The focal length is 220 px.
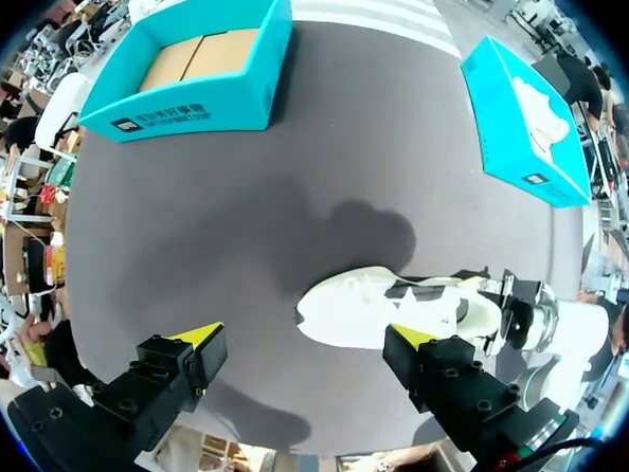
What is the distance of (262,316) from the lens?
0.33m

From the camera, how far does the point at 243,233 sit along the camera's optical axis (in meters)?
0.33

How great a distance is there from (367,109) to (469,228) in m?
0.27

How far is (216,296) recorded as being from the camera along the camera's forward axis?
12.78 inches

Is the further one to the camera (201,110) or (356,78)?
(356,78)

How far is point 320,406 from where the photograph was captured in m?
0.32

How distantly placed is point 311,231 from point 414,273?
17.6 centimetres

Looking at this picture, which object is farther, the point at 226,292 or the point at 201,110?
the point at 226,292

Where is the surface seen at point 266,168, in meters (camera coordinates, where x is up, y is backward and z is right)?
(0.104, -0.329, -0.073)

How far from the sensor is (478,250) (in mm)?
331

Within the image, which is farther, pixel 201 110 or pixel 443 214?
pixel 443 214

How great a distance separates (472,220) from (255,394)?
0.50 meters

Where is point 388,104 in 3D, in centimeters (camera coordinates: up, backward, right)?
(23.4, -33.3, 13.2)

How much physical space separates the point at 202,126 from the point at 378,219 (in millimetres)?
322

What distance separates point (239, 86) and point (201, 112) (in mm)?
93

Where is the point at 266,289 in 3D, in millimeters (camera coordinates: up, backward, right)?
(-80, -326, -72)

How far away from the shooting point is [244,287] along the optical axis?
0.33 metres

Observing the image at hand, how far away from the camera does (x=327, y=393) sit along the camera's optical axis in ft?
1.06

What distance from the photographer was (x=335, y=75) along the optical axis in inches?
13.09

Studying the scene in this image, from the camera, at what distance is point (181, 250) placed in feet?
1.07

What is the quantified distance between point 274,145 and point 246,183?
0.07 metres
